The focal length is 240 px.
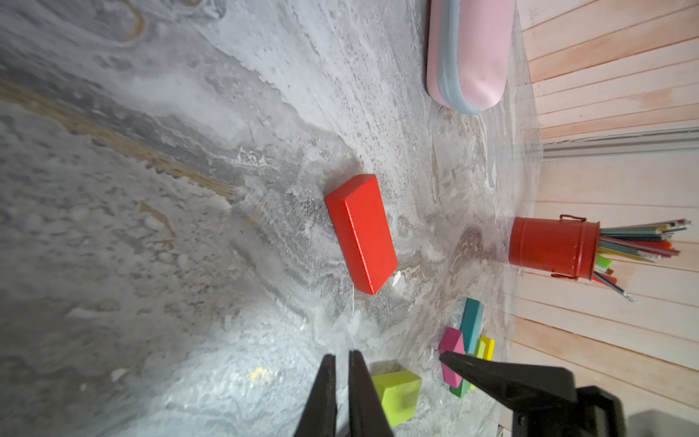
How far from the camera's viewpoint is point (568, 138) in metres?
0.643

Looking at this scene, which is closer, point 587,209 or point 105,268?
point 105,268

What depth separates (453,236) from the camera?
0.257m

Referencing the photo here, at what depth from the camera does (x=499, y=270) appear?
423 mm

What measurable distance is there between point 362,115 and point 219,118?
8.0 cm

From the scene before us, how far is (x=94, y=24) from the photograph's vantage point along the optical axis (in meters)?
0.065

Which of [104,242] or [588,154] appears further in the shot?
[588,154]

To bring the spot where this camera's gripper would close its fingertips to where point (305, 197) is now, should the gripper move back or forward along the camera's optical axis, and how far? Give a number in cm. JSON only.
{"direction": "forward", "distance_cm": 2.4}

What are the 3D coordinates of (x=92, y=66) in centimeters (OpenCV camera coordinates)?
(-6.7, -4.0, 6.6)

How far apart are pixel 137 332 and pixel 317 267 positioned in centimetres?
7.4

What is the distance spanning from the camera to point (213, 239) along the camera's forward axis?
0.092 m

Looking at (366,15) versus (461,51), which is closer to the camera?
(366,15)

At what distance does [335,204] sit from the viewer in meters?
0.123

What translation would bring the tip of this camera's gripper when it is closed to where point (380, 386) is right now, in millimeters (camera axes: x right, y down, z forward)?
(25, 54, 72)

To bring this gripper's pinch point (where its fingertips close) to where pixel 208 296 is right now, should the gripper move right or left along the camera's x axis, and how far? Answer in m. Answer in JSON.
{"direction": "left", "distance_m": 0.051}

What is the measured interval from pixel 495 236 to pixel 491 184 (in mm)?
86

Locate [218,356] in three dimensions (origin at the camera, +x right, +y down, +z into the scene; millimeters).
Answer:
(-50, 50, 98)

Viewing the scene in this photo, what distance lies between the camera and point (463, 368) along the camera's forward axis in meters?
0.207

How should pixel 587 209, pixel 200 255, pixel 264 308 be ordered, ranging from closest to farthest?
pixel 200 255
pixel 264 308
pixel 587 209

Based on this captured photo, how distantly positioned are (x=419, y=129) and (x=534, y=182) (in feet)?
1.890

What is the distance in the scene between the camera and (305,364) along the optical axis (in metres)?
0.131

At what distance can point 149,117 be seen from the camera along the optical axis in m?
0.075

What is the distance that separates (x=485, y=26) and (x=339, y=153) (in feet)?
0.423

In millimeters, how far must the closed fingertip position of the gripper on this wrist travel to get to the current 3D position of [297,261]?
47

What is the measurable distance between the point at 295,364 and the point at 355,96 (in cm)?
13.8

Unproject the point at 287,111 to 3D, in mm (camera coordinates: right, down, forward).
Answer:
(-24, -46, 107)

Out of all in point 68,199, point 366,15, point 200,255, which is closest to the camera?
point 68,199
